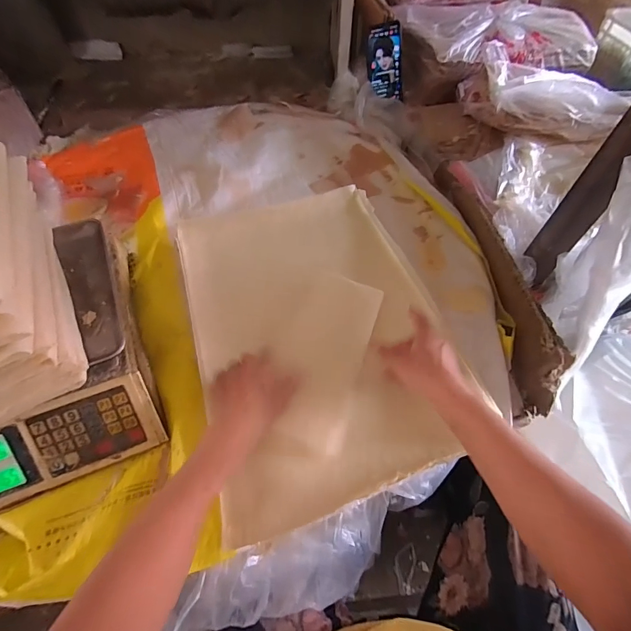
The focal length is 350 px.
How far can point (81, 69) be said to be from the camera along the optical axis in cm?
104.1

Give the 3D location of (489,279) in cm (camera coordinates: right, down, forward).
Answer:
(27.3, -5.7, 55.7)

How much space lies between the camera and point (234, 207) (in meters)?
0.644

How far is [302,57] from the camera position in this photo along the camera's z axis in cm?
109.3

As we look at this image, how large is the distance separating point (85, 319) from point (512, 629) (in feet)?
2.027

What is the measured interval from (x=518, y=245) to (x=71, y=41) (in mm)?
1279

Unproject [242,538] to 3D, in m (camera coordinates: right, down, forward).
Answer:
(-0.077, 0.236, 0.375)

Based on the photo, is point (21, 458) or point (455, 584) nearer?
point (21, 458)

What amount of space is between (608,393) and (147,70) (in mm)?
1316

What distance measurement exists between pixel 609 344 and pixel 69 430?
0.864 metres

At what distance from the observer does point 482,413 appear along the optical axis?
33.5 centimetres

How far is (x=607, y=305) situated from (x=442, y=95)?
2.066ft

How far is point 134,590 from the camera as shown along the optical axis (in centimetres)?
27.3

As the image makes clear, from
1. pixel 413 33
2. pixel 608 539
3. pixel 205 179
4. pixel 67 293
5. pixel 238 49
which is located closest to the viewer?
pixel 608 539

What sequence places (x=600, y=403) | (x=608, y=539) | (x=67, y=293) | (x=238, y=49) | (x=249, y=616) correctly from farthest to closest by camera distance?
(x=238, y=49), (x=600, y=403), (x=67, y=293), (x=249, y=616), (x=608, y=539)

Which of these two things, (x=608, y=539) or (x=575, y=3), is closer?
(x=608, y=539)

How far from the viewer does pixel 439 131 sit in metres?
0.721

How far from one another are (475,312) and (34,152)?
3.036ft

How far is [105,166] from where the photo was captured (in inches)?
28.17

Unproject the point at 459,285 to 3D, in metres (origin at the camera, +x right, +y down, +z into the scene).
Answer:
(0.229, -0.047, 0.563)

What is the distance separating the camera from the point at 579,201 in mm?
449

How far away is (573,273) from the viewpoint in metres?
0.476

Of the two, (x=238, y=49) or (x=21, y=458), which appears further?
(x=238, y=49)
